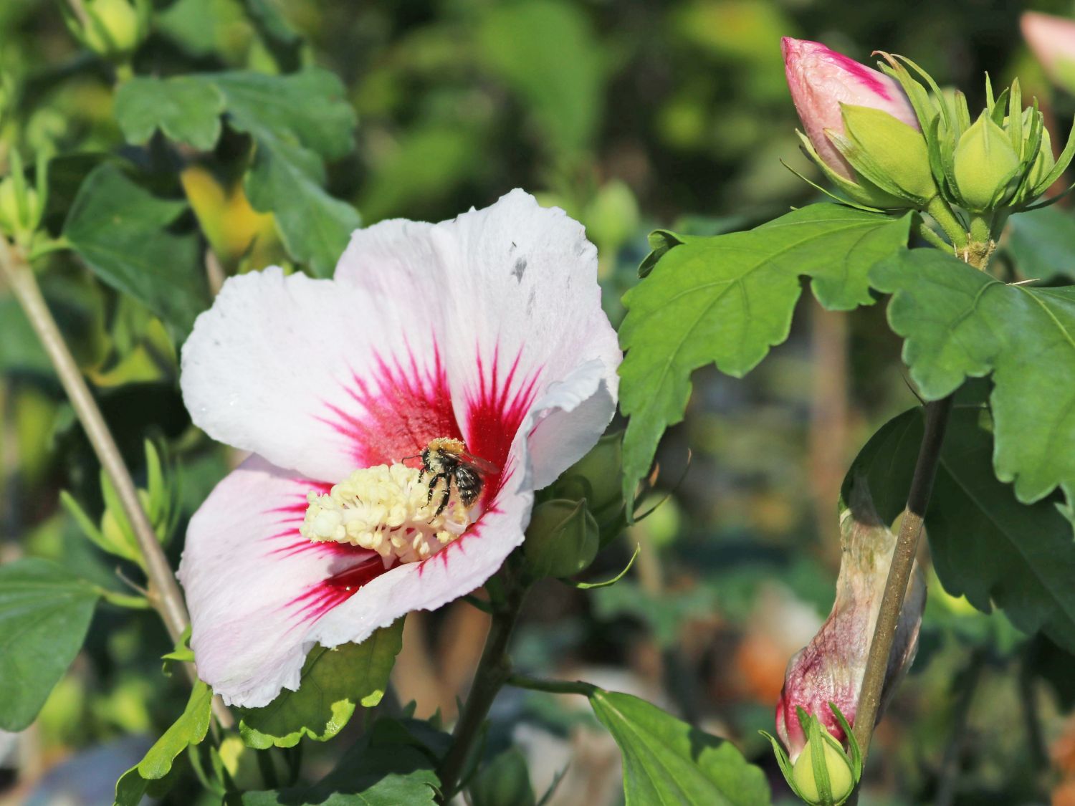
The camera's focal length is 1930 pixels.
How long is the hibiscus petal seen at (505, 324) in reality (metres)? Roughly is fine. 0.05
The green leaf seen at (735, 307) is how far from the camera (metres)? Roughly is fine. 0.32
